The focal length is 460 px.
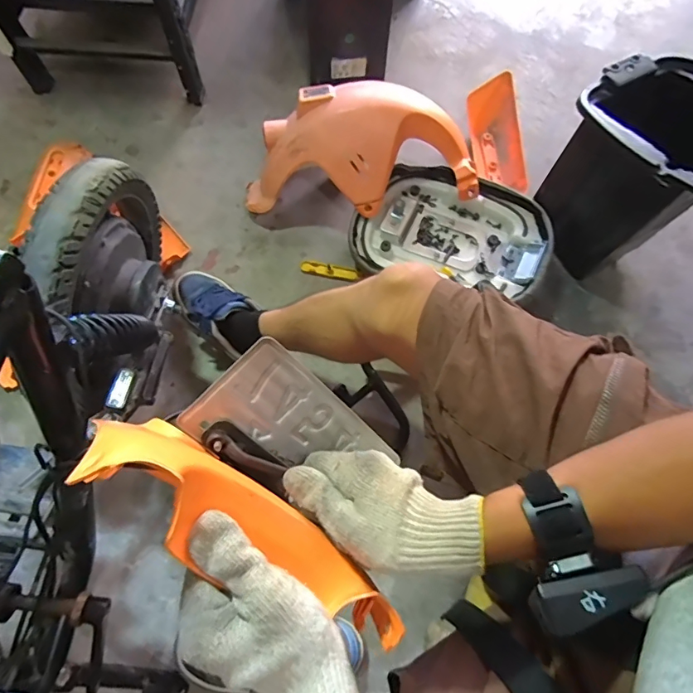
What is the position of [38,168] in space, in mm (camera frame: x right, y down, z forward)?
(-626, -362, 938)

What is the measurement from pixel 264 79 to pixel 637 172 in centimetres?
83.0

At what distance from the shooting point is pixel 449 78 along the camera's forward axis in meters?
1.078

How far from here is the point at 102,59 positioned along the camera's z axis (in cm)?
107.0

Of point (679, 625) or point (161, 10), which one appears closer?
point (679, 625)

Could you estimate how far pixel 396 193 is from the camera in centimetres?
89.6

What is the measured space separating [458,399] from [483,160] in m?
0.726

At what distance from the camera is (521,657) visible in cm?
37.3

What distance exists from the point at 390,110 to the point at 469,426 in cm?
57.0

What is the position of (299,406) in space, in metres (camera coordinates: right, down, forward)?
(-0.036, 0.046, 0.353)

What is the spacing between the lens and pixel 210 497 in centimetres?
28.2

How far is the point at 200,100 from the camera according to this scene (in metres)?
1.038

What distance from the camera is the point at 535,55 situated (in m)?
1.129

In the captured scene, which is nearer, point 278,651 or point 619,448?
point 278,651

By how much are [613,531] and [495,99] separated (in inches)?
37.56

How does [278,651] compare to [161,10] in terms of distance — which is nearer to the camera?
[278,651]

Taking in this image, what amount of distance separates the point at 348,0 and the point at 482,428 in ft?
2.873

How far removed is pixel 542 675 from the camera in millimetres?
355

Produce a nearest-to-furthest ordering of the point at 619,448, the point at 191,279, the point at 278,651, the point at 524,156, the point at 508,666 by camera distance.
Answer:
the point at 278,651 → the point at 619,448 → the point at 508,666 → the point at 191,279 → the point at 524,156

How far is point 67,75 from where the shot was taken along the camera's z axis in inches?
42.27

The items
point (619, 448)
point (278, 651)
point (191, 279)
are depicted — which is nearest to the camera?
point (278, 651)

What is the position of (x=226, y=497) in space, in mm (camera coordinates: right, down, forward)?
(-75, 95, 289)

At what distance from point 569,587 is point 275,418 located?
224 mm
